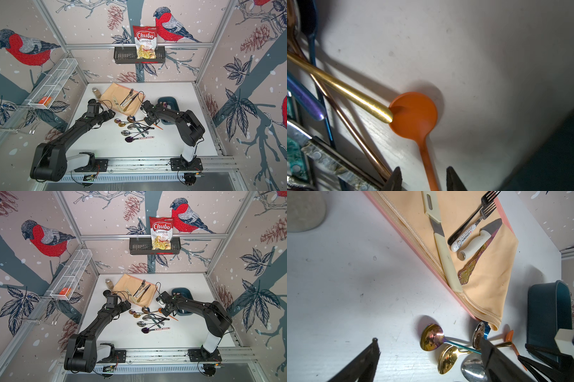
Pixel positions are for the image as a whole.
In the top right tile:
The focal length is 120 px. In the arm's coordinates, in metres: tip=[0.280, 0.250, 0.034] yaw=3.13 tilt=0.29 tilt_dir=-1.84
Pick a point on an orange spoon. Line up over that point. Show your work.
Orange spoon: at (414, 114)
Spot straight below the gripper: (420, 157)
Gap right in the picture ≈ -0.005 m
Gap up in the picture ≈ 0.042 m
Picture right, in the arm's axes = (cos(yaw), sin(yaw)) = (cos(3.13), sin(3.13)) = (-1.000, 0.012)
Picture up, in the arm's axes = (-sin(yaw), cos(yaw)) = (-0.012, -1.000)
Move = gap right × picture right + gap up × picture up = -0.005 × (-1.000, 0.012) + 0.042 × (-0.012, -1.000) = (0.004, -0.042) m
New position = tip + move = (0.280, 0.250) + (0.004, -0.042) = (0.284, 0.208) m
Length of the move = √(0.004² + (-0.042)²) = 0.042 m
Already lined up (within 0.02 m)? 0.042 ≥ 0.02, so no
